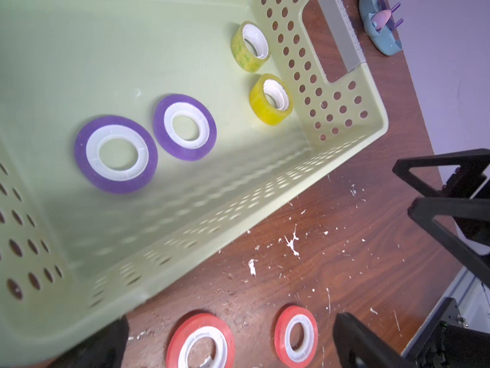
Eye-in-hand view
> Which way to the purple roll at pixel (107,128) from the tool tip, left or right?
Left.
> does the gripper need to shift left to line up with the pale green storage box at pixel (42,65)
Write 1 for yes and 0 for no.
1
> From this vantage point, how far off is the pale green storage box at pixel (42,65)?
13.9cm.
> how far ahead along the gripper direction is the purple roll at pixel (107,128)
9.4cm.
> How big a vertical shift, in the gripper's own frame, aims the gripper at the pale green storage box at pixel (42,65)?
9.9cm up.
